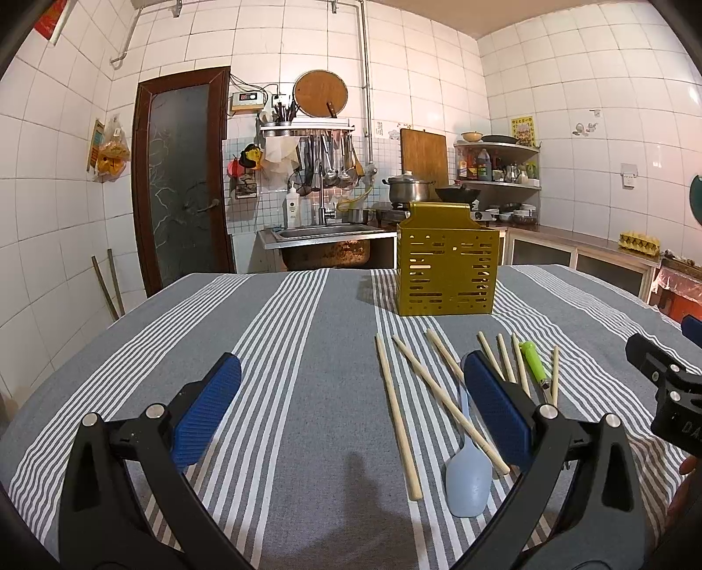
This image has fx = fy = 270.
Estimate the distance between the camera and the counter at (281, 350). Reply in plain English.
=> I'd estimate 30.9 centimetres.
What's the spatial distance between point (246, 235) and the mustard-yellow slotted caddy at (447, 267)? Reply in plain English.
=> About 146.7 centimetres apart.
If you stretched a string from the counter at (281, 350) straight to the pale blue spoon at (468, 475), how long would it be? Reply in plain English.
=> 24.3 centimetres or so.
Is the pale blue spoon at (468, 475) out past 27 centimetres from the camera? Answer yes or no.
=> no
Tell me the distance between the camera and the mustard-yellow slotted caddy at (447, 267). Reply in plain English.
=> Its depth is about 37.4 centimetres.
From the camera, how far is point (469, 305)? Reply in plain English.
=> 38.6 centimetres.
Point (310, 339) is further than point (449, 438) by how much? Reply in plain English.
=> I'd say 16.2 centimetres.
